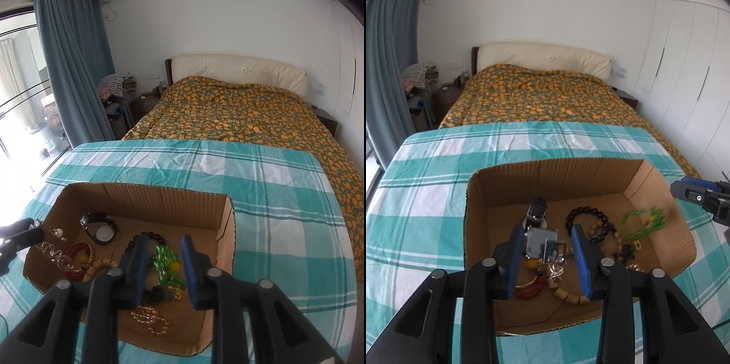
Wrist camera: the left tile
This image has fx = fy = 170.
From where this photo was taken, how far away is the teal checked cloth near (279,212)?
0.298 metres or so.
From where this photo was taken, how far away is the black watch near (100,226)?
0.292 metres or so.
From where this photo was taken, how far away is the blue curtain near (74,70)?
1.155 metres or so.
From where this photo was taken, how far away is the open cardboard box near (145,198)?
0.261 metres or so.
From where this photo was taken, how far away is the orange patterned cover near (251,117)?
1.294 metres or so.
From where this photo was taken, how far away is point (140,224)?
0.305 metres or so.
